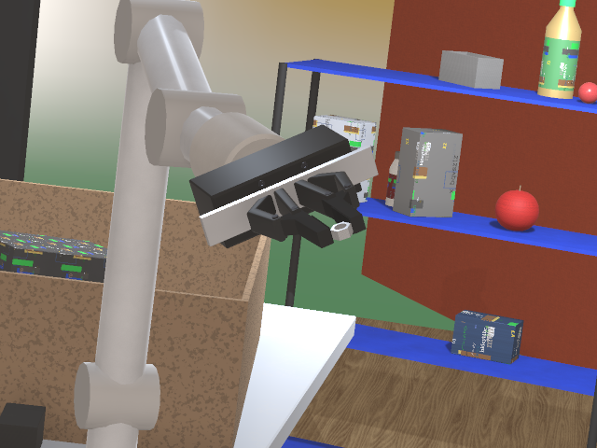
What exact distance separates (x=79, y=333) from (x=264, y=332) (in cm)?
66.4

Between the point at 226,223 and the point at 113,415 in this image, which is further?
the point at 113,415

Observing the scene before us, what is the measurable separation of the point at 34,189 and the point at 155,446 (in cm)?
65.7

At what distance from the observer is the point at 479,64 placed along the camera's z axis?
383.7 cm

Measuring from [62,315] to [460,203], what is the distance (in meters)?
4.862

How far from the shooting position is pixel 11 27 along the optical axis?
5005mm

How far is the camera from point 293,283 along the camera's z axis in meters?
4.149

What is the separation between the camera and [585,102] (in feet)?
12.409

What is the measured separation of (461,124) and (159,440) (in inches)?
191.85

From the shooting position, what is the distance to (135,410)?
1.843 meters

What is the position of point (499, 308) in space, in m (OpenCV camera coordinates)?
(0.655, 0.275, 6.617)

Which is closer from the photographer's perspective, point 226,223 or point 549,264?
point 226,223

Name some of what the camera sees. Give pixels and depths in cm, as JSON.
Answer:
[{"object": "nut", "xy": [341, 231], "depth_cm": 134.4}]

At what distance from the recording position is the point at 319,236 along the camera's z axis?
1.346m

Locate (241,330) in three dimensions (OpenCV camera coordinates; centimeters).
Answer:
(-5.9, 10.9, 207.8)

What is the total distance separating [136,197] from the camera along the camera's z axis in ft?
5.921

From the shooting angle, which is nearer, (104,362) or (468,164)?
(104,362)

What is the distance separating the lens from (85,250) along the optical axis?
7.840ft
